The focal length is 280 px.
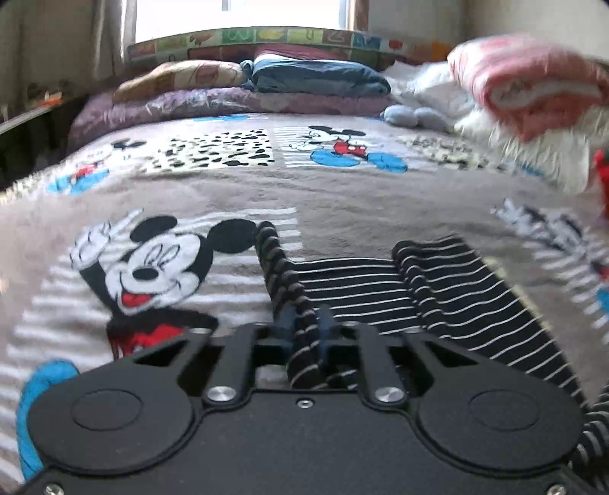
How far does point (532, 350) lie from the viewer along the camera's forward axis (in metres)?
0.150

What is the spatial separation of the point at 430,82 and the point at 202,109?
0.944m

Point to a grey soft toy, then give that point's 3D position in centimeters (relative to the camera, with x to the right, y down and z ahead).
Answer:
(415, 114), at (37.4, -44.6, 85.4)

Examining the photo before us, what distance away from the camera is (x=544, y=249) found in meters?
0.300

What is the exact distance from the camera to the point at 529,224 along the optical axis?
35.2 cm

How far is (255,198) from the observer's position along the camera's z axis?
14.35 inches

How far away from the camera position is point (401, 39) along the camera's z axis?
126.7 cm

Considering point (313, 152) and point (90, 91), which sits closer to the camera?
point (313, 152)

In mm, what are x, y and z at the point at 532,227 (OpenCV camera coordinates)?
(358, -27, 345)

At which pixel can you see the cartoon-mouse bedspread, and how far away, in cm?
(327,190), 38.8 cm

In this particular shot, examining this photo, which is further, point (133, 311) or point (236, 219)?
point (236, 219)

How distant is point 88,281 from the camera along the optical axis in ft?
0.729

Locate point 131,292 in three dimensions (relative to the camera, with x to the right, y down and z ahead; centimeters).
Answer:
(-15.6, 4.2, 21.6)

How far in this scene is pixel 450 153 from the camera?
622mm

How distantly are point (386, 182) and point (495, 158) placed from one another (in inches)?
19.04

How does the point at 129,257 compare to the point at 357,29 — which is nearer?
the point at 129,257

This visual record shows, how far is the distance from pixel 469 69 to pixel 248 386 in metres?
1.070

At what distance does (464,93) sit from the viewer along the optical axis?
2.926ft

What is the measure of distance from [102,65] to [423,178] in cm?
158.6
